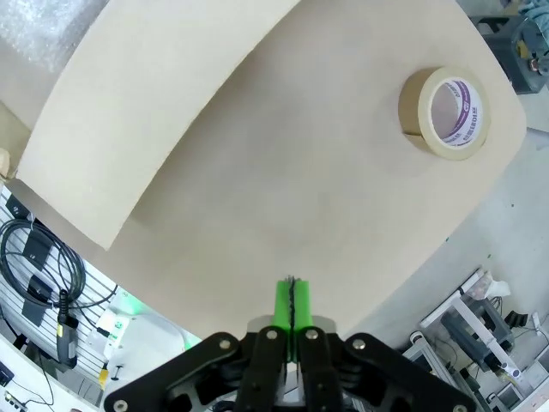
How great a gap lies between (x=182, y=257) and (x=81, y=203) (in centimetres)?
16.4

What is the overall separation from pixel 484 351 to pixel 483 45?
1.708m

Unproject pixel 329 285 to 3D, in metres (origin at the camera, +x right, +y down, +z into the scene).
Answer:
(0.075, 0.099, 0.410)

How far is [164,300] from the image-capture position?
0.400m

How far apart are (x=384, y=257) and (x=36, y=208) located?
0.495 meters

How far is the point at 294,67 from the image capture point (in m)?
0.310

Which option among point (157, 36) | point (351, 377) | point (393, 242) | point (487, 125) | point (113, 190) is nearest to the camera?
point (351, 377)

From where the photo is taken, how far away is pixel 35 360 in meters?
0.599

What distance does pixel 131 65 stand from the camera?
20.3cm

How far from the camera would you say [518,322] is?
177.1 cm

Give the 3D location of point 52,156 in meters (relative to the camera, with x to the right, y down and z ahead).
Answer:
(-0.201, -0.051, 0.222)

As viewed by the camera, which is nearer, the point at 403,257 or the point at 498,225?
the point at 403,257

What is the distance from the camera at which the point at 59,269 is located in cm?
51.8

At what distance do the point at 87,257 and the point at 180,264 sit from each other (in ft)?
0.454

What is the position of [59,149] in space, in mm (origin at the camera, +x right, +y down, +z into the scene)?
(-191, -56, 220)

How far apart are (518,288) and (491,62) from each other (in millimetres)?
2160

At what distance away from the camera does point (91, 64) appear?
199 millimetres

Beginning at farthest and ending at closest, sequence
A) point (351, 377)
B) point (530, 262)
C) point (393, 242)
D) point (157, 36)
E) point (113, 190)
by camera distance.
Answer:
point (530, 262) → point (393, 242) → point (113, 190) → point (157, 36) → point (351, 377)

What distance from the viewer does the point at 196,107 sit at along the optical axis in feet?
0.711

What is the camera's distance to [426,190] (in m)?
0.373

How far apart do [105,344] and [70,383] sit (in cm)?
27.0

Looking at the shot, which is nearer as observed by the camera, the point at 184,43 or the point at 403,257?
the point at 184,43

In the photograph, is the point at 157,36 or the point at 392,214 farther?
the point at 392,214
